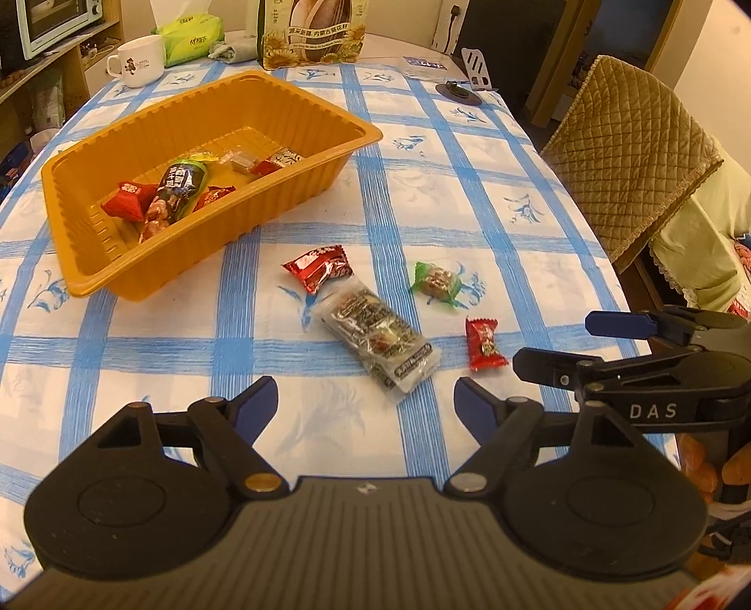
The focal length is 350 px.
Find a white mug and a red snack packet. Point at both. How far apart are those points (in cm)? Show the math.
White mug: pixel (141, 58), depth ~ 38.7 cm
Red snack packet: pixel (481, 331), depth ~ 24.1 cm
Offset in the image plane ~ 62.0 cm
Depth offset = 38.7 - 24.1 = 14.6 cm
Straight-line distance = sqrt(offset in the image plane**2 + depth offset**2) = sqrt(62.0**2 + 14.6**2) = 63.7 cm
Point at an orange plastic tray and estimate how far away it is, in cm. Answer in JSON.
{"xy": [256, 110], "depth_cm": 35.5}
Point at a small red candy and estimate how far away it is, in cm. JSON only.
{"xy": [131, 200], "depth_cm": 24.7}
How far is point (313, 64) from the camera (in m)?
0.525
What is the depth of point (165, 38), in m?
0.440
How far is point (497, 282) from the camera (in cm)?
29.2
